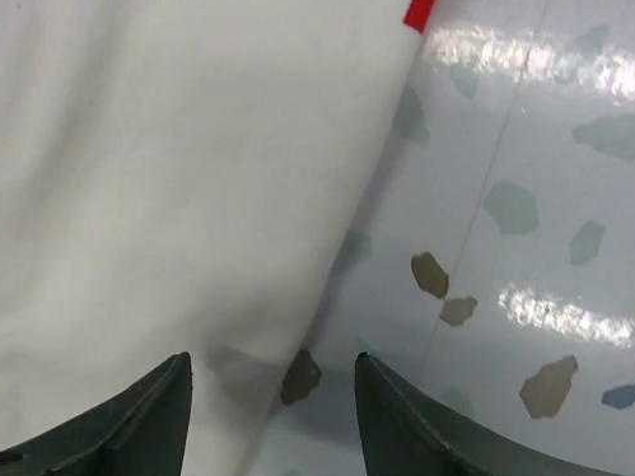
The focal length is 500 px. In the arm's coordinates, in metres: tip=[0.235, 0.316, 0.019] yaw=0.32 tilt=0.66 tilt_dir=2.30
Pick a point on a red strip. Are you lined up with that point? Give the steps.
Red strip: at (418, 23)
Where the gripper would land if it went straight down: (283, 355)
Error right in the image ~ 0.035 m
Error up in the image ~ 0.091 m
Image right, in the arm's axes = (cos(yaw), sin(yaw)) = (cos(0.32), sin(0.32)) = (0.949, 0.315)
Image up, in the arm's axes = (-sin(yaw), cos(yaw)) = (-0.315, 0.949)
Move = error right * image right + error up * image up = 0.035 * (0.949, 0.315) + 0.091 * (-0.315, 0.949) = (0.005, 0.097) m
New position = tip + move = (0.235, 0.316) + (0.005, 0.097) = (0.240, 0.413) m
Distance to move = sqrt(0.005**2 + 0.097**2) = 0.097 m
Lined up (within 0.02 m)? 0.097 >= 0.02, so no
